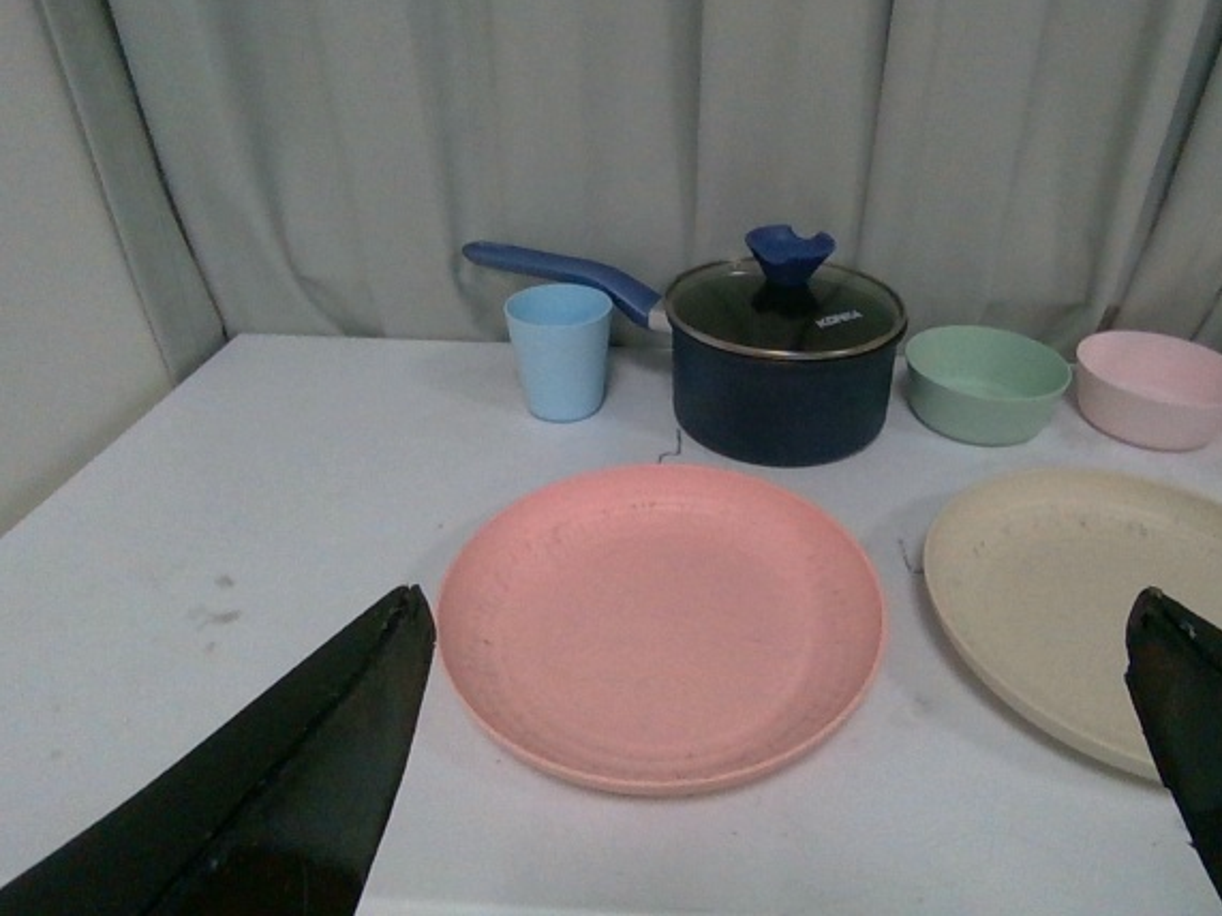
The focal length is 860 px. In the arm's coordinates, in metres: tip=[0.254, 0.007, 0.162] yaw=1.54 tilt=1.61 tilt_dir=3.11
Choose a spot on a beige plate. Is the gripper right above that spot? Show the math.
Beige plate: pixel (1054, 596)
Going straight down, the gripper lands: below the image
Gap right in the image ≈ 0.207 m
Gap up in the image ≈ 0.292 m
Image right, in the arm's axes = (cos(yaw), sin(yaw)) = (cos(1.54), sin(1.54)) = (0.031, 1.000)
Image up, in the arm's axes = (-sin(yaw), cos(yaw)) = (-1.000, 0.031)
Move = gap right · image right + gap up · image up = 0.207 · (0.031, 1.000) + 0.292 · (-1.000, 0.031) = (-0.286, 0.216) m
New position = tip + move = (0.254, 0.007) + (-0.286, 0.216) = (-0.032, 0.223) m
Length of the move = √((-0.286)² + 0.216²) = 0.358 m
Lined up (within 0.02 m)? 0.358 ≥ 0.02, so no
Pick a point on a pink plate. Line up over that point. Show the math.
Pink plate: pixel (660, 623)
Going straight down, the gripper lands: below the image
Gap right in the image ≈ -0.011 m
Gap up in the image ≈ 0.271 m
Image right, in the arm's axes = (cos(yaw), sin(yaw)) = (cos(1.54), sin(1.54)) = (0.031, 1.000)
Image up, in the arm's axes = (-sin(yaw), cos(yaw)) = (-1.000, 0.031)
Move = gap right · image right + gap up · image up = -0.011 · (0.031, 1.000) + 0.271 · (-1.000, 0.031) = (-0.271, -0.003) m
New position = tip + move = (0.254, 0.007) + (-0.271, -0.003) = (-0.017, 0.004) m
Length of the move = √((-0.271)² + (-0.003)²) = 0.271 m
Lined up before the move (within 0.02 m)? 0.271 ≥ 0.02, so no
